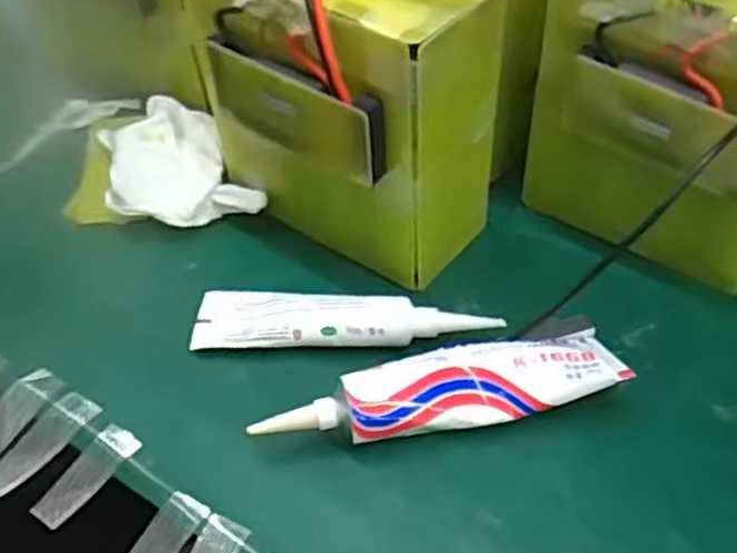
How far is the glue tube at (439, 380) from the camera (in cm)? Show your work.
Opposite edges: (250, 425), (633, 370)
Real size ≈ 18.4 cm
Apparent size = √((633 - 250)² + (425 - 370)²) = 387 px
Focal length ≈ 770 px
Distance = focal length · real size / apparent size = 770 · 18.4 / 387 = 36.6 cm
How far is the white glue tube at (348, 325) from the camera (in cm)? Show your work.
Opposite edges: (193, 325), (504, 319)
Real size ≈ 15.9 cm
Apparent size = √((504 - 193)² + (325 - 319)²) = 311 px
Distance = focal length · real size / apparent size = 770 · 15.9 / 311 = 39.4 cm
